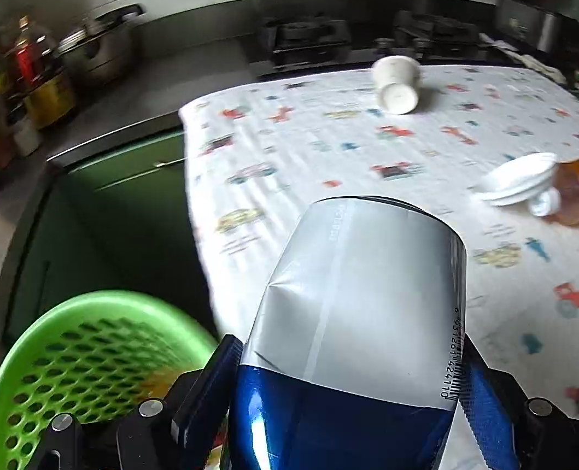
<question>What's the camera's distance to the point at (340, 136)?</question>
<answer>around 400 millimetres</answer>
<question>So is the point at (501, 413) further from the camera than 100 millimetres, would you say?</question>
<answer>no</answer>
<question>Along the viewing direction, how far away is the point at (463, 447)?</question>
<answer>around 157 millimetres</answer>
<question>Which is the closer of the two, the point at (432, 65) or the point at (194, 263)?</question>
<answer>the point at (432, 65)</answer>
